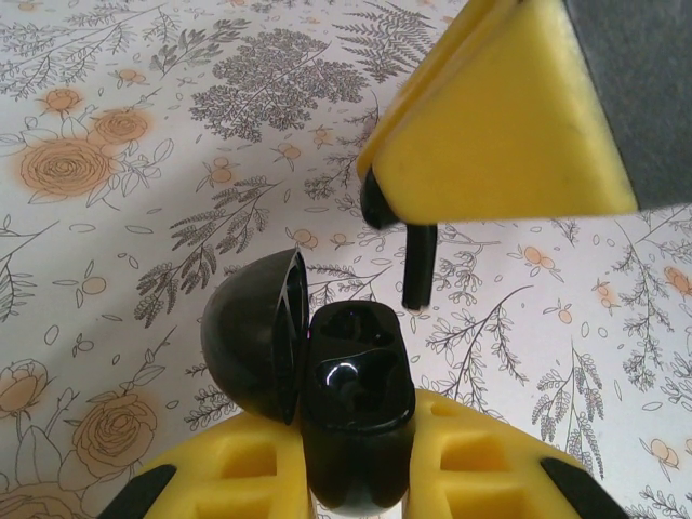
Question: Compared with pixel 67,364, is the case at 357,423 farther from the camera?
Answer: No

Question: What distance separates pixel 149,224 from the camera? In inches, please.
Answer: Roughly 8.2 inches

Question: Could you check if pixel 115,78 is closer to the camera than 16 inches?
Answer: Yes

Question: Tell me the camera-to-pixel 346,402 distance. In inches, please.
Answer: Roughly 3.0 inches

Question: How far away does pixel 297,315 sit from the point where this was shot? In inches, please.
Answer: Roughly 3.5 inches

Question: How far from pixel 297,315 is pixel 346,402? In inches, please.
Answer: Roughly 0.9 inches

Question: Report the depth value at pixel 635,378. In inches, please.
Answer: Roughly 8.6 inches

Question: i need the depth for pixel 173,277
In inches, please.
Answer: Roughly 7.6 inches

